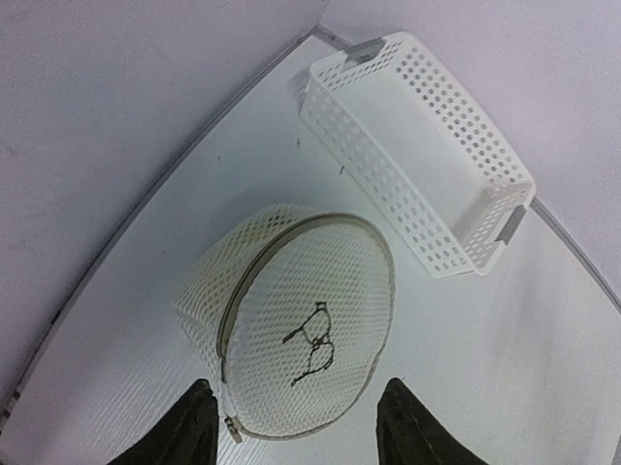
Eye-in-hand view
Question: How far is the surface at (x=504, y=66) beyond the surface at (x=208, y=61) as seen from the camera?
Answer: 0.108 metres

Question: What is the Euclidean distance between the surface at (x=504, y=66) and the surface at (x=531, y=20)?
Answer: 0.089 metres

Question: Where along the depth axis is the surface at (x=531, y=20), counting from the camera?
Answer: 0.313 metres

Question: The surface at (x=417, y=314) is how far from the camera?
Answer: 0.368 metres

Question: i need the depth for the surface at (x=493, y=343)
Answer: 0.388 metres

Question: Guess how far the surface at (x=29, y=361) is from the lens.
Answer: 0.233 metres

